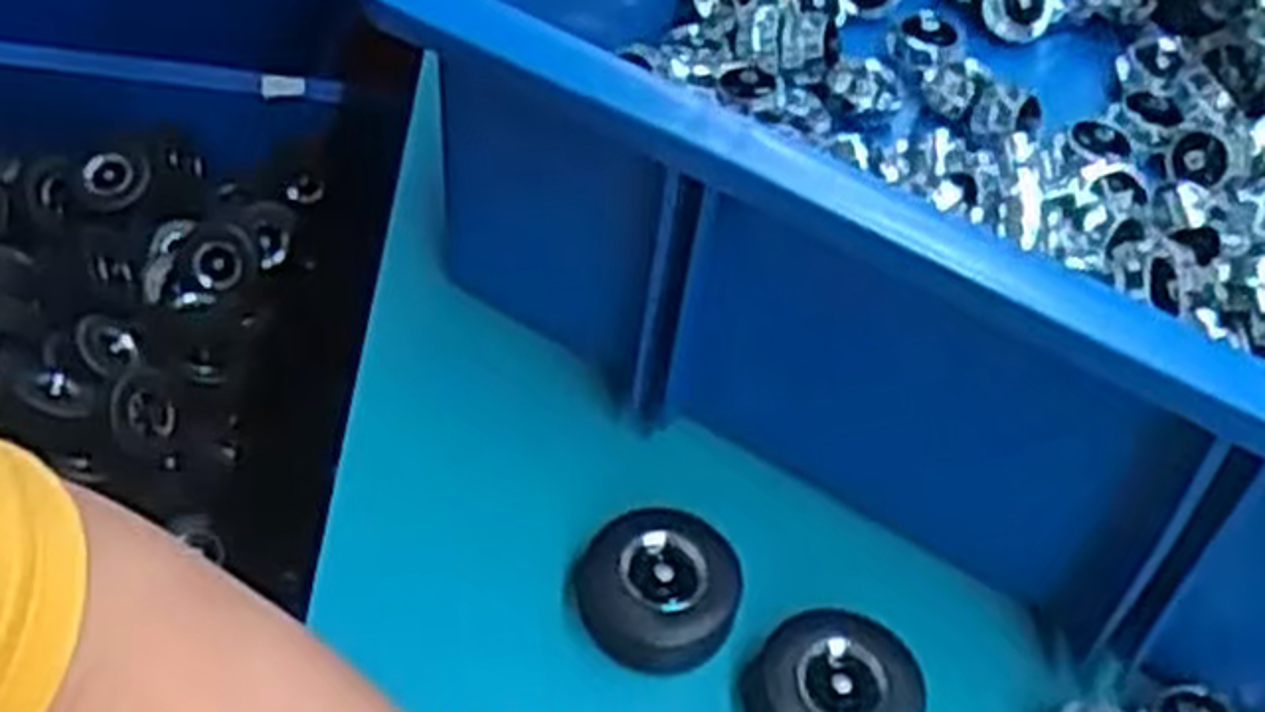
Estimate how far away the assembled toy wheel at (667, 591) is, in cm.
37.3
